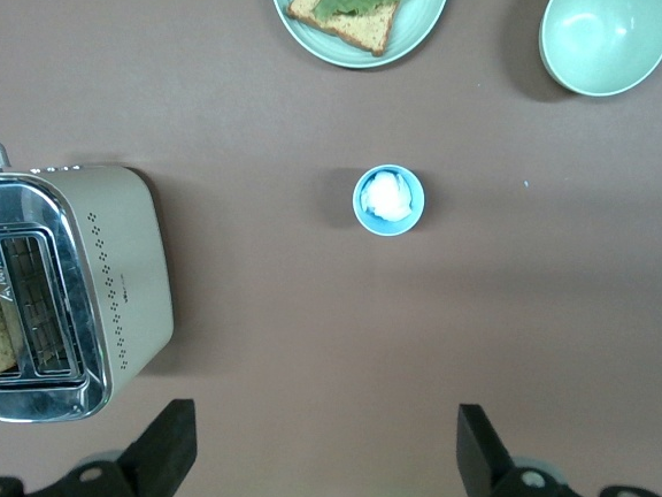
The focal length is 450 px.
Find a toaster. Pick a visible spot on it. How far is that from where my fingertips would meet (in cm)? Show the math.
Where the fingertips would meet: at (327, 427), depth ≈ 16.4 cm
Toaster: at (77, 276), depth ≈ 41.3 cm
Ahead = object depth − fingertip depth = 41.3 − 16.4 = 24.9 cm
Right of the fingertips ≈ -24.9 cm
Down from the fingertips ≈ -4.6 cm
Total distance = √(ahead² + right² + down²) = √(24.9² + (-24.9)² + (-4.6)²) = 35.5 cm
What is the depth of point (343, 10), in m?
0.479
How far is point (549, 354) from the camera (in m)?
0.613
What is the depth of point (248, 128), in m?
0.550
